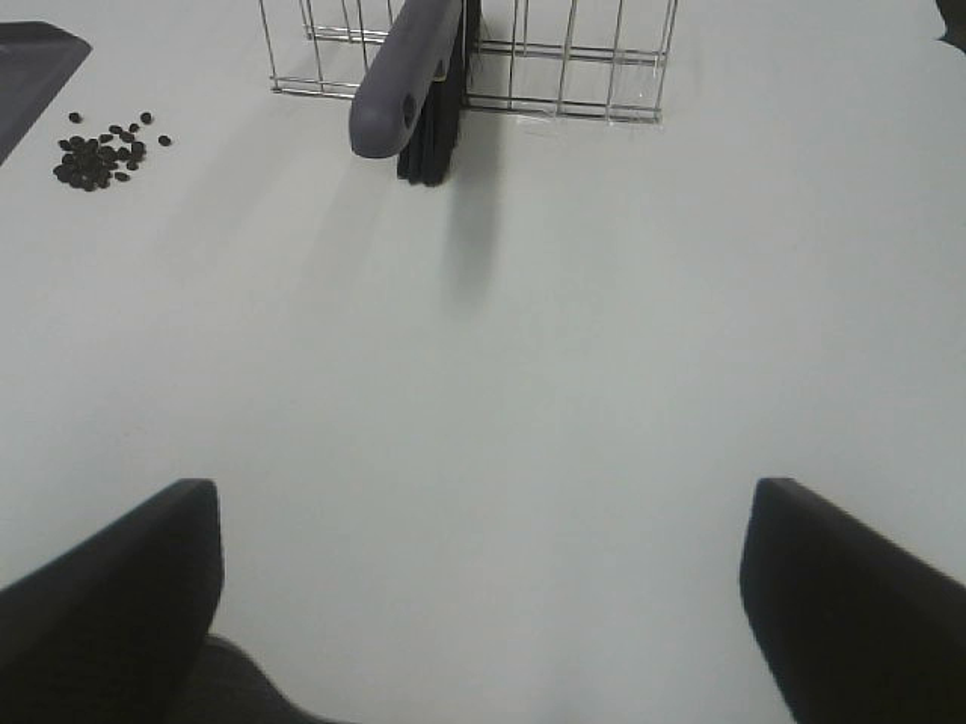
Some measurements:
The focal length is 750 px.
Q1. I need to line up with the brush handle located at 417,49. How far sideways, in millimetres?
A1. Roughly 27 millimetres to the left for the brush handle located at 417,49.

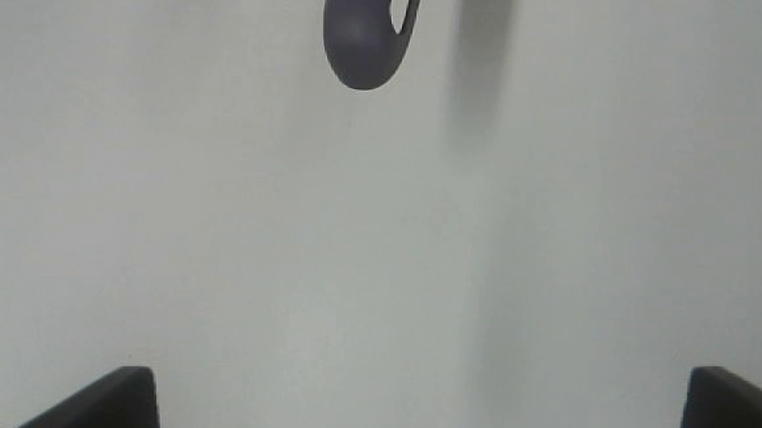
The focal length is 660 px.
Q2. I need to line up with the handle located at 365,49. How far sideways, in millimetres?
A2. Roughly 16 millimetres to the left for the handle located at 365,49.

